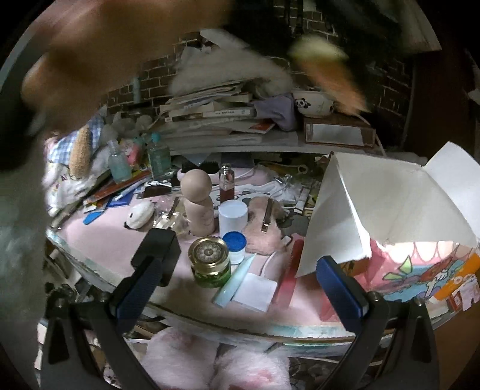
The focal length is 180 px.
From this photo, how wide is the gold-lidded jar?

It measures about 4 cm.

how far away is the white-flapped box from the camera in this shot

It's about 21 cm away.

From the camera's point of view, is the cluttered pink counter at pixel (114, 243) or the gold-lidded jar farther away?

The cluttered pink counter, it's more distant.

